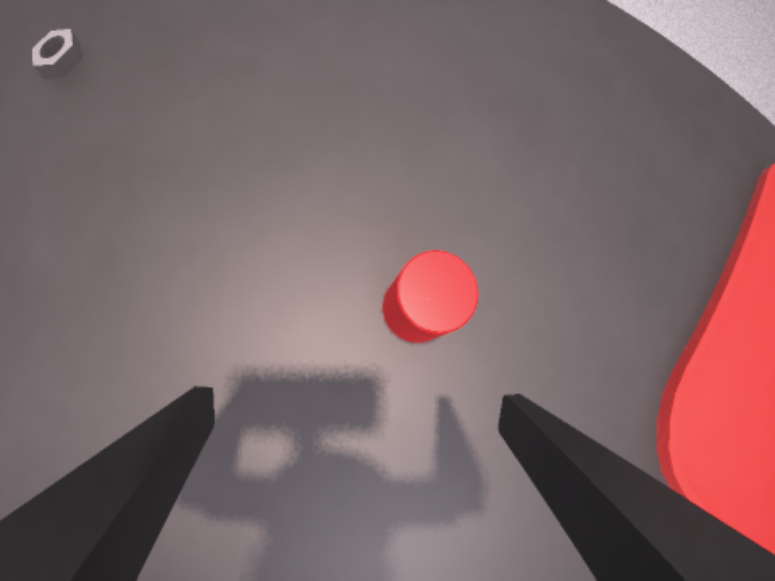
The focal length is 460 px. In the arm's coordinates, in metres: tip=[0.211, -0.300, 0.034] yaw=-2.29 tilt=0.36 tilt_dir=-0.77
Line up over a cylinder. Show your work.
Cylinder: at (430, 297)
Going straight down, the gripper lands at: (345, 400)
Error right in the image ~ 0.031 m
Error up in the image ~ 0.045 m
Image right, in the arm's axes = (cos(yaw), sin(yaw)) = (cos(-2.29), sin(-2.29)) = (-0.659, -0.752)
Image up, in the arm's axes = (-sin(yaw), cos(yaw)) = (0.752, -0.659)
Move = error right * image right + error up * image up = 0.031 * (-0.659, -0.752) + 0.045 * (0.752, -0.659) = (0.013, -0.053) m
New position = tip + move = (0.211, -0.300) + (0.013, -0.053) = (0.224, -0.353) m
Distance to move = sqrt(0.013**2 + (-0.053)**2) = 0.055 m
Lined up before the move (within 0.02 m)? 0.055 >= 0.02, so no
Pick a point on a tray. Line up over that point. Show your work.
Tray: at (751, 386)
Going straight down, the gripper lands at: (345, 400)
Error right in the image ~ 0.290 m
Error up in the image ~ -0.004 m
Image right, in the arm's axes = (cos(yaw), sin(yaw)) = (cos(-2.29), sin(-2.29)) = (-0.659, -0.752)
Image up, in the arm's axes = (-sin(yaw), cos(yaw)) = (0.752, -0.659)
Move = error right * image right + error up * image up = 0.290 * (-0.659, -0.752) + (-0.004) * (0.752, -0.659) = (-0.194, -0.215) m
New position = tip + move = (0.211, -0.300) + (-0.194, -0.215) = (0.017, -0.515) m
Distance to move = sqrt((-0.194)**2 + (-0.215)**2) = 0.290 m
Lined up before the move (within 0.02 m)? 0.290 >= 0.02, so no
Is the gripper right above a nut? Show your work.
Nut: at (58, 62)
Going straight down, the gripper lands at: (345, 400)
Error right in the image ~ -0.197 m
Error up in the image ~ 0.202 m
Image right, in the arm's axes = (cos(yaw), sin(yaw)) = (cos(-2.29), sin(-2.29)) = (-0.659, -0.752)
Image up, in the arm's axes = (-sin(yaw), cos(yaw)) = (0.752, -0.659)
Move = error right * image right + error up * image up = -0.197 * (-0.659, -0.752) + 0.202 * (0.752, -0.659) = (0.282, 0.015) m
New position = tip + move = (0.211, -0.300) + (0.282, 0.015) = (0.493, -0.285) m
Distance to move = sqrt(0.282**2 + 0.015**2) = 0.282 m
Lined up (within 0.02 m)? 0.282 >= 0.02, so no
